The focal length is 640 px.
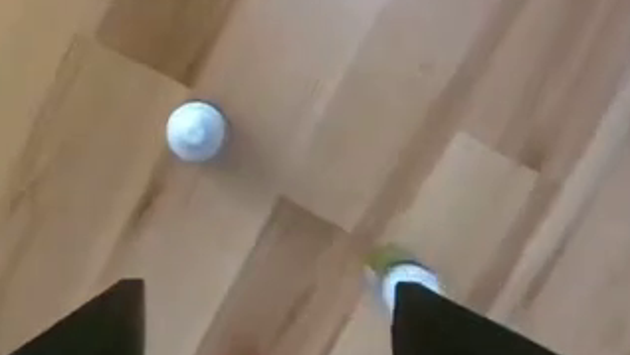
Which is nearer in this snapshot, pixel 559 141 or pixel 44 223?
pixel 44 223

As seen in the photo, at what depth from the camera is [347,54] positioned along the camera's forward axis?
226 mm

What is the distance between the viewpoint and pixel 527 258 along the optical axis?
243mm

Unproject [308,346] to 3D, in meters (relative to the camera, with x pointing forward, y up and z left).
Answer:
(0.234, -0.062, 0.003)

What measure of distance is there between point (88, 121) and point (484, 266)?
0.492 feet

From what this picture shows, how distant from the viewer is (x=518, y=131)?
23.7 cm

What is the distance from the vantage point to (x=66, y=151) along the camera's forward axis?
0.705ft

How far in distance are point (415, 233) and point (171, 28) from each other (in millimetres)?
111

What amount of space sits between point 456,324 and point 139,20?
0.165m

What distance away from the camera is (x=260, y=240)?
22.8cm

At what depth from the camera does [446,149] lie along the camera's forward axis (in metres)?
0.234

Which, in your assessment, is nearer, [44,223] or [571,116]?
[44,223]

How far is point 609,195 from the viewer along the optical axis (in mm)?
245

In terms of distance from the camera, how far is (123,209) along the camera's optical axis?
22.0 centimetres

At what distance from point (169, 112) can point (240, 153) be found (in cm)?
2.9

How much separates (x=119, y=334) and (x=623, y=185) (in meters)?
0.210

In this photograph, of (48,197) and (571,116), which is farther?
(571,116)

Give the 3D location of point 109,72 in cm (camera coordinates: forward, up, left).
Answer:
(21.4, 3.6, 7.1)

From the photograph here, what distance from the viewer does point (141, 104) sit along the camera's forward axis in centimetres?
21.7

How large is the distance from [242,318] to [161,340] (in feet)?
0.101

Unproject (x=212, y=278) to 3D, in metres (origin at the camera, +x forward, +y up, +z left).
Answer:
(0.227, -0.036, 0.037)
